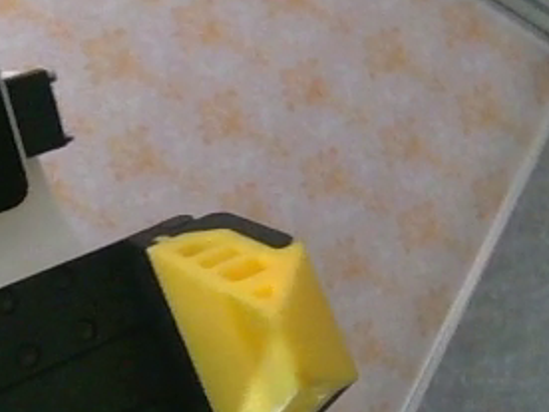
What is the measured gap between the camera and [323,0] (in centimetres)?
78.9

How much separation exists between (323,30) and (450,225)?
252mm

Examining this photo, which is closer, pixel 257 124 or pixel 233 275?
pixel 233 275

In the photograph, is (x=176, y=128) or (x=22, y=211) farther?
(x=176, y=128)

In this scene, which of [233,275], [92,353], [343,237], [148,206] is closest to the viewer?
[233,275]

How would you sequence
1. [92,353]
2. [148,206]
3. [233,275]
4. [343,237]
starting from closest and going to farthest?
[233,275] < [92,353] < [148,206] < [343,237]

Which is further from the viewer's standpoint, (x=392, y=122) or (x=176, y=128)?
(x=392, y=122)

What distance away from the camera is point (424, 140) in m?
0.84

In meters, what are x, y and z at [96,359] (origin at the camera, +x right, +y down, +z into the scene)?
(-0.045, 0.038, 0.192)

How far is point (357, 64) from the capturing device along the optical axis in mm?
807

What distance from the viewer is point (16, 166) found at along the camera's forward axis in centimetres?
19.7

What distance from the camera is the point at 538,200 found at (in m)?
0.74

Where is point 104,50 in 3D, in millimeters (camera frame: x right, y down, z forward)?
(-163, -149, 732)

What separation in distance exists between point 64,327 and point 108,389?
0.062 ft

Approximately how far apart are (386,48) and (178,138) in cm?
23.8

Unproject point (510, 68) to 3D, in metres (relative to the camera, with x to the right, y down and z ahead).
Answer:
(0.252, -0.148, 0.857)

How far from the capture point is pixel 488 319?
0.73 meters

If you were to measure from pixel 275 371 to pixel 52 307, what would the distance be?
0.07 m

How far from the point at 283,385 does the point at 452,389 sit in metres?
0.61

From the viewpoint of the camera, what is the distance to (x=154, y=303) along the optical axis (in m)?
0.20

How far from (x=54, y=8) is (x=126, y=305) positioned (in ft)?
1.92

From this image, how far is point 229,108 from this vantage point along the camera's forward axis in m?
0.77

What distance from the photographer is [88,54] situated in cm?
72.8
